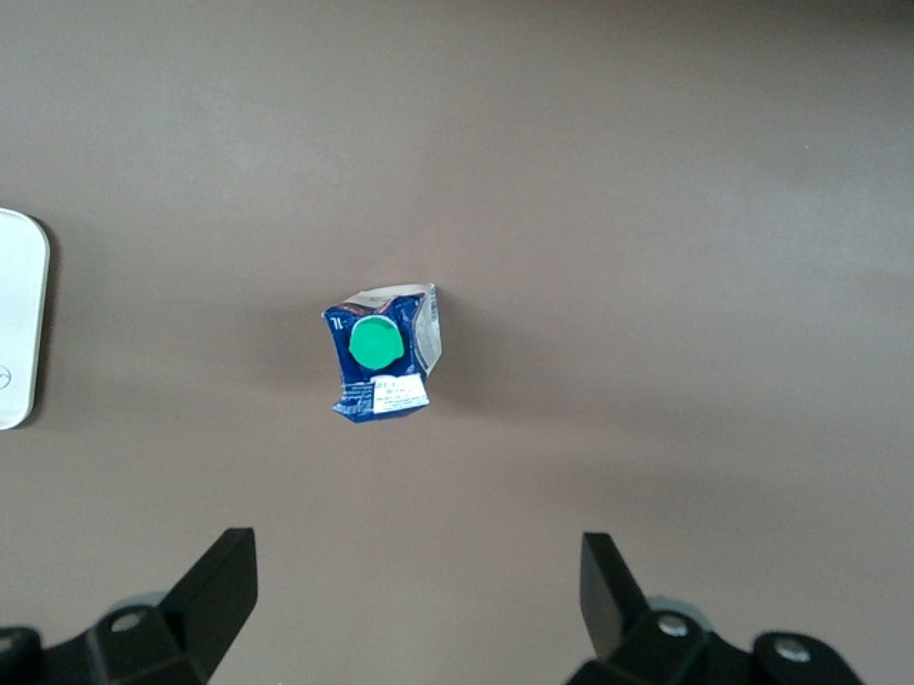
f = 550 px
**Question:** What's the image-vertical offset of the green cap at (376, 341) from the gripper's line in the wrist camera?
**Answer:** up: 1.6 inches

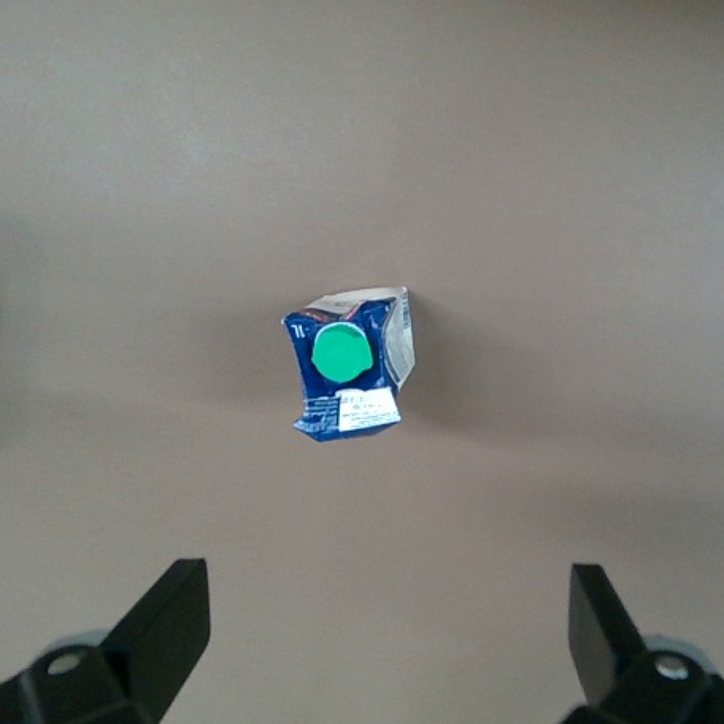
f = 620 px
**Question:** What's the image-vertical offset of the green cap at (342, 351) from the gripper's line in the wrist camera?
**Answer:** up: 1.6 inches

